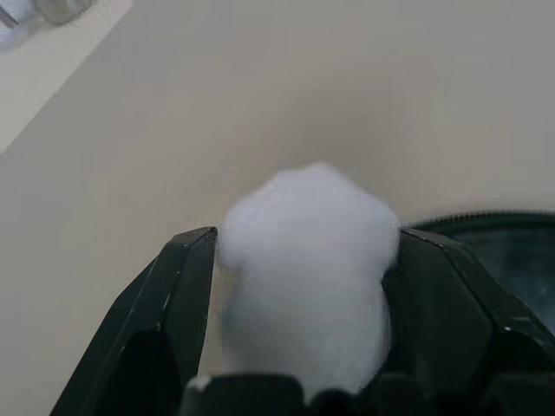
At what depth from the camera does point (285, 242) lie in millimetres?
90

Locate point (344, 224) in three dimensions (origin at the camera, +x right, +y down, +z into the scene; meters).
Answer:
(0.018, 0.003, 0.090)

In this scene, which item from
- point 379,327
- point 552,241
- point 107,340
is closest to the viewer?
point 107,340

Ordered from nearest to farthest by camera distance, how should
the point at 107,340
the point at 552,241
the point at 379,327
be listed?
the point at 107,340 < the point at 379,327 < the point at 552,241

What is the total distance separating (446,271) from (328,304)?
0.028 meters

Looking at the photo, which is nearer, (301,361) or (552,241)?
(301,361)

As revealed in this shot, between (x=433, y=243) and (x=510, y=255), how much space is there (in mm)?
47

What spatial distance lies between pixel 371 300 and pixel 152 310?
0.167 ft

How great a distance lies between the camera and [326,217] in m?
0.092

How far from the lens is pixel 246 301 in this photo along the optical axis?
0.286 ft

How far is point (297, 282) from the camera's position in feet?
0.280

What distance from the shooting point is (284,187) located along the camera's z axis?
0.098m

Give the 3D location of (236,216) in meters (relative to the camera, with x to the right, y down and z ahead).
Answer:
(-0.011, 0.001, 0.096)

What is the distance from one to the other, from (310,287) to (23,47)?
0.403 m

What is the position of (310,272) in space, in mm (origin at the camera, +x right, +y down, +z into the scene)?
(9, 15, 86)

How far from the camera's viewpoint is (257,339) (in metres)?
0.084

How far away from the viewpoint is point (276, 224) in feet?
0.304

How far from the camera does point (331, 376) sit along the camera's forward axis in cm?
7.5

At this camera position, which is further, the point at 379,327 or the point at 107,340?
the point at 379,327

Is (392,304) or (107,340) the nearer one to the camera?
(107,340)

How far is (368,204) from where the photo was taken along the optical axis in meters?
0.094
